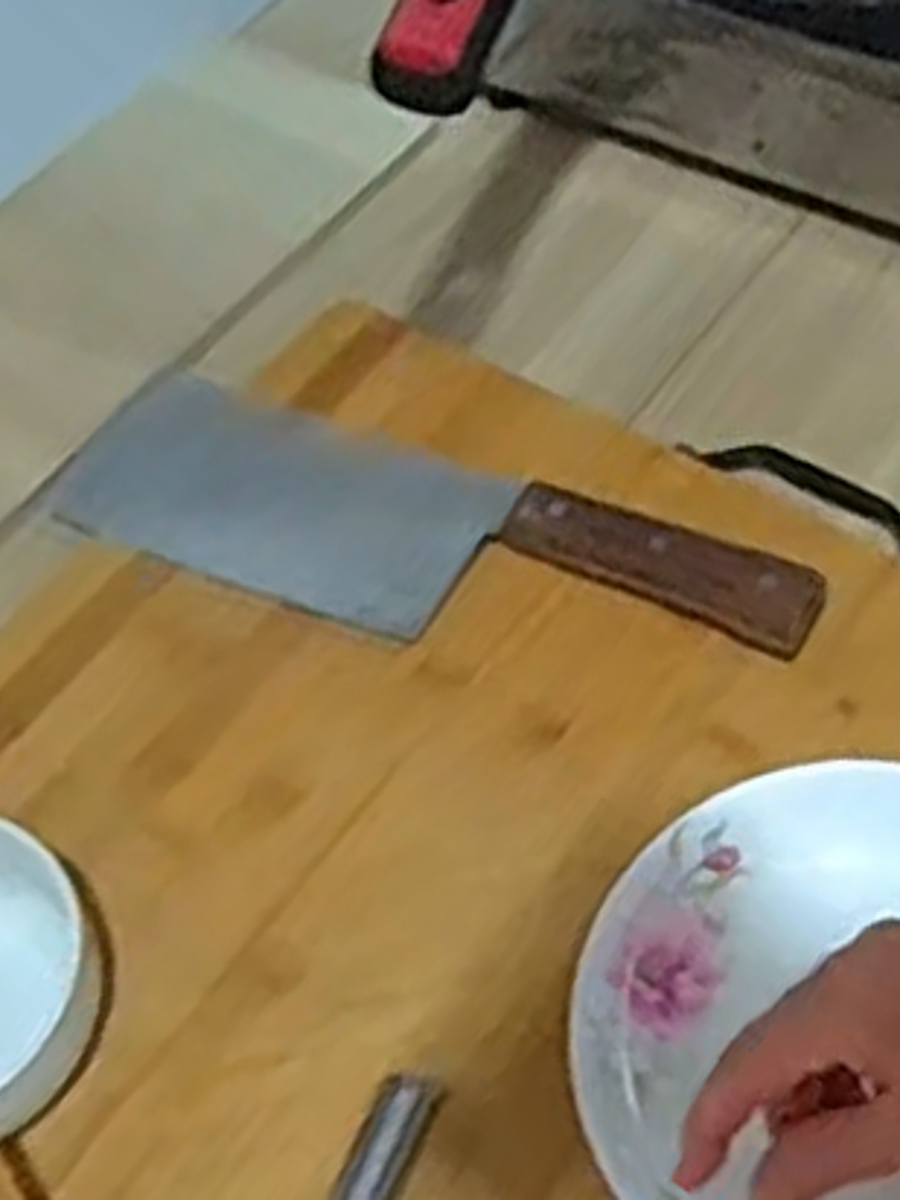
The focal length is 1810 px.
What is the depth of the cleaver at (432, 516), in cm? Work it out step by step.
Edge pixels: (84, 445), (791, 658)
Physical span: about 27.3 cm
Span in the image = sqrt((791 - 84)^2 + (658 - 445)^2) = 738 px
Distance = focal length * physical span / span in the image = 1810 * 27.3 / 738 = 67.0 cm
